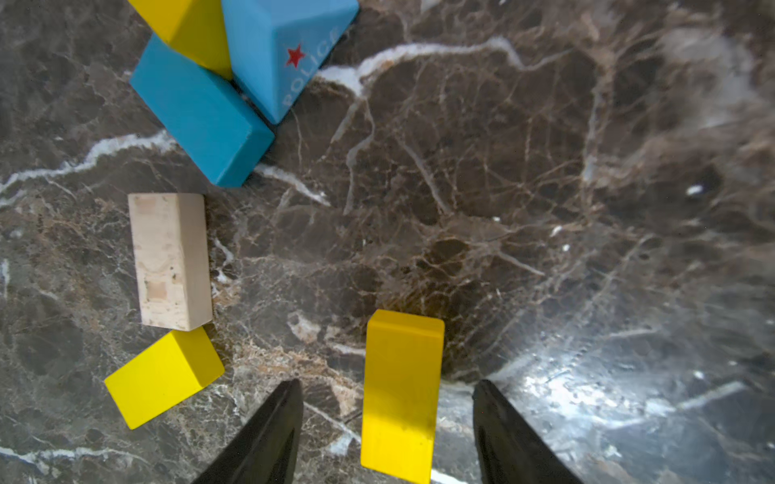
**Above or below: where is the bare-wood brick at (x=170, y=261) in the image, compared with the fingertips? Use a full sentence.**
In the image, the bare-wood brick at (x=170, y=261) is above the fingertips.

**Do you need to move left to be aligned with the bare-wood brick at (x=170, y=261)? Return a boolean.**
true

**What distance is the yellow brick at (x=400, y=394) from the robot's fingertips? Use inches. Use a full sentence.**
The yellow brick at (x=400, y=394) sits 0.2 inches from the gripper's fingertips.

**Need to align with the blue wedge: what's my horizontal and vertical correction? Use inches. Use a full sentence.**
The in-plane displacement between the gripper axis and the blue wedge amounts to 1.3 inches left and 3.9 inches up.

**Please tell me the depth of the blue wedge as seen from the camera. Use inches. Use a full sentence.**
Looking through the camera, the blue wedge is about 3.7 inches away.

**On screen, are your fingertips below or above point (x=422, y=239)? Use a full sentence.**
In the image, the fingertips are below point (x=422, y=239).

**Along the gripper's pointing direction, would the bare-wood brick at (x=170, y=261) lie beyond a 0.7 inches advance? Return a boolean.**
true

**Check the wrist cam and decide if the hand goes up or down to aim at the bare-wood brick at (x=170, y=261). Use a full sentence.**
In the camera picture, the vertical way to aim at the bare-wood brick at (x=170, y=261) is up.

